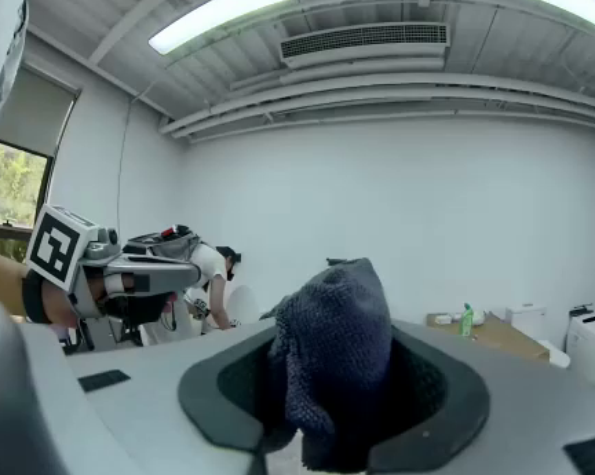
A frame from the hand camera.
Hey, which is nearer the camera, point (349, 189) or the cloth located at (335, 350)?
(a) the cloth located at (335, 350) (b) point (349, 189)
(a)
Judge whether point (288, 43) lies more than 2.1 meters away from the camera.
(a) Yes (b) No
(b)
Can you tell how far point (427, 190) is from the camera?
(a) 0.35 meters (b) 1.55 meters (c) 3.27 meters (d) 0.73 meters
(b)
What depth does the camera see point (467, 208) at?
(a) 2.90 meters (b) 1.40 meters (c) 0.68 meters (d) 0.33 meters
(b)
Compute the norm of the vector from the cloth located at (335, 350) to point (391, 33).
(a) 1.78 meters (b) 1.04 meters
(a)
depth of point (391, 33)
(a) 0.94 meters (b) 3.38 meters (c) 6.40 meters (d) 1.78 meters
(a)
